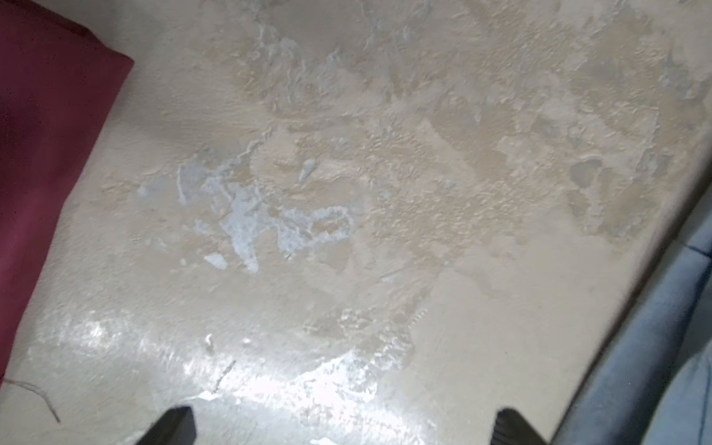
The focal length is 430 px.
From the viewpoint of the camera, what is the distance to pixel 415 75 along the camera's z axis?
15.7cm

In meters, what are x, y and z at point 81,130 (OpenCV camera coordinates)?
(-0.081, -0.025, 0.122)

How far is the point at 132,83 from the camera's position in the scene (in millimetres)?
137

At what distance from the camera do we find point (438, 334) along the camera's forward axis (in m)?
0.189

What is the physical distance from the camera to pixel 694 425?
22.3 cm

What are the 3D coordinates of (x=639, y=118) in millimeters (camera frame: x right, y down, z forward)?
(120, -42, 183)

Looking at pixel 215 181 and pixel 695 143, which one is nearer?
pixel 215 181

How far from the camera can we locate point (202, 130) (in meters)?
0.146

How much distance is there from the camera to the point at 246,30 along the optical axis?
0.461 ft

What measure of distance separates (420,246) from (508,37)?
3.28 inches

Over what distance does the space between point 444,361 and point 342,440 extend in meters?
0.055

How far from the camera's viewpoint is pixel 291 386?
18.0 centimetres

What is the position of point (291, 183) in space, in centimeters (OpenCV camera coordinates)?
(-2.4, -1.4, 15.8)

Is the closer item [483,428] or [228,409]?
[228,409]

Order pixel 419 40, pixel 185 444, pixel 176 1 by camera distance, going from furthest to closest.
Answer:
pixel 419 40 → pixel 176 1 → pixel 185 444

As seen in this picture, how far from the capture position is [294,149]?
0.155 metres

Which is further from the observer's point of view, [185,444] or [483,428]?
[483,428]

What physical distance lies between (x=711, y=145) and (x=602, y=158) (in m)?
0.056

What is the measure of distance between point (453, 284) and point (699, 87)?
13.3 centimetres

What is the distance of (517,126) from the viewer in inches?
6.77

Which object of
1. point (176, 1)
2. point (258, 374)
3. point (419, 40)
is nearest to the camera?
point (176, 1)

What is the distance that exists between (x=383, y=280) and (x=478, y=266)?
0.138 feet

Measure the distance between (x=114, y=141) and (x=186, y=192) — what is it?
2.8 centimetres
